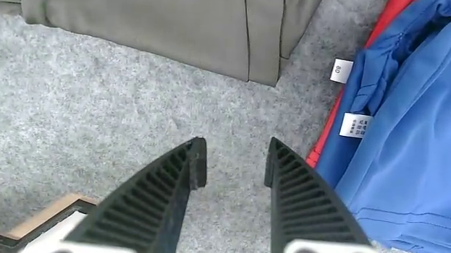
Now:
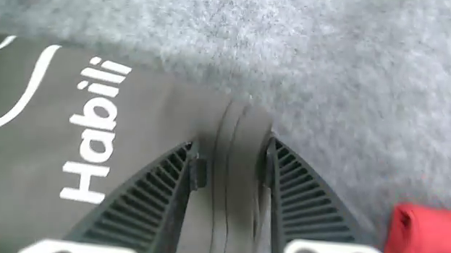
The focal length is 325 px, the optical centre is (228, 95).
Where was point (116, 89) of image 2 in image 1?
out of view
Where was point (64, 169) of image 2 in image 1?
out of view
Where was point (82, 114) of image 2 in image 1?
out of view
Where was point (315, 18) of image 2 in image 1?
out of view
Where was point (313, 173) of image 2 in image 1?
on the gripper
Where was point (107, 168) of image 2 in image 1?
out of view
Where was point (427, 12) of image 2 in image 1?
out of view
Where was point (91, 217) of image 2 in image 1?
on the gripper
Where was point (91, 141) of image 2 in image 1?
out of view
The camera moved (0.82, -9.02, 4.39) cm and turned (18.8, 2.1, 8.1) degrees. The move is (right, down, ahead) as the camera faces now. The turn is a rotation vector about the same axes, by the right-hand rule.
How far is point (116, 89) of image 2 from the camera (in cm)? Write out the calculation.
Same point in image 1: out of view, so can't triangulate
Estimated depth ~ 14.3 cm
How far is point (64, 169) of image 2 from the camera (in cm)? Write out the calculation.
Same point in image 1: out of view, so can't triangulate
Estimated depth ~ 14.0 cm
